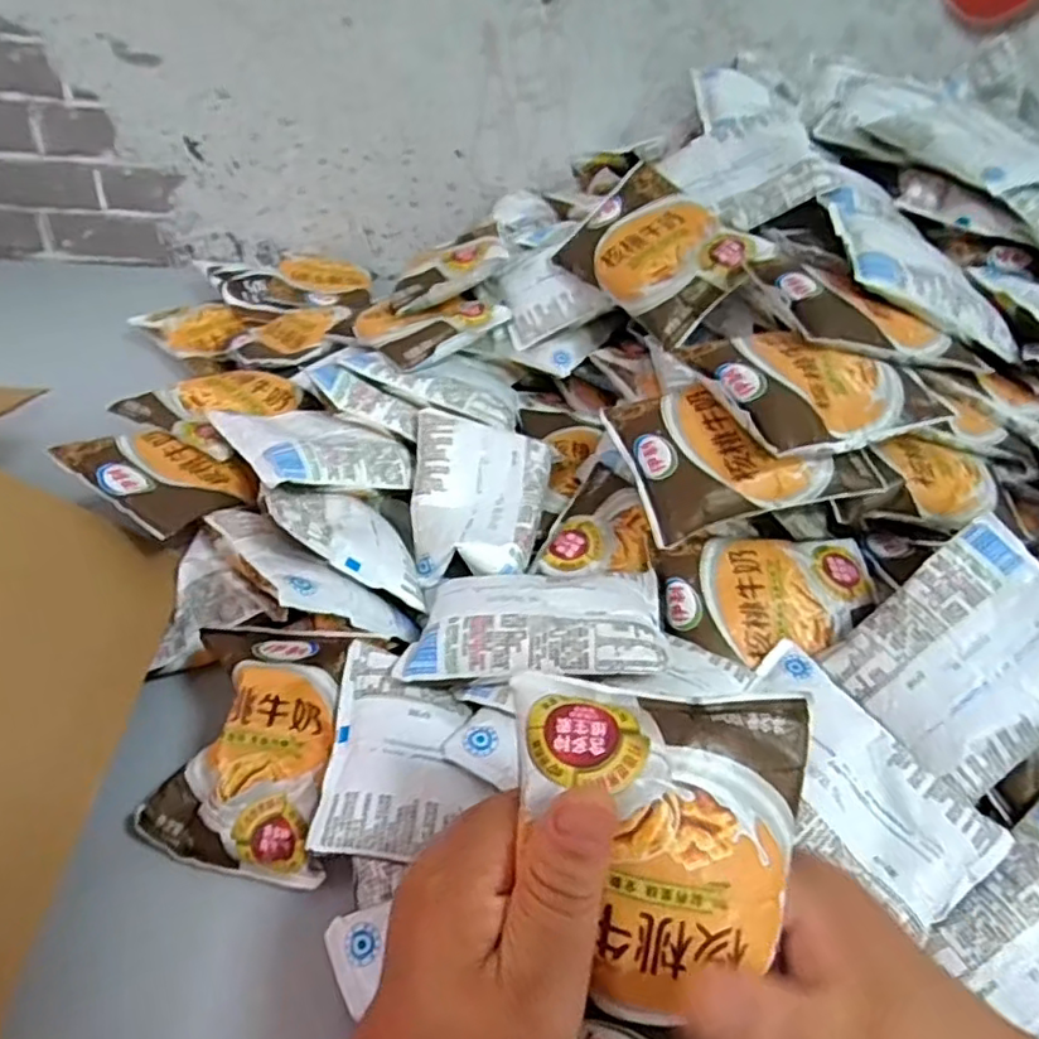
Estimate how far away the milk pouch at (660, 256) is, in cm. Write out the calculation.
Edge pixels: (597, 207), (720, 303)
Real size ≈ 10.6 cm
Size in pixels = √((720 − 597)² + (303 − 207)²) = 156 px
Focal length ≈ 750 px
Distance from the camera = focal length × real size ÷ size in pixels = 750 × 10.6 ÷ 156 = 51.0 cm
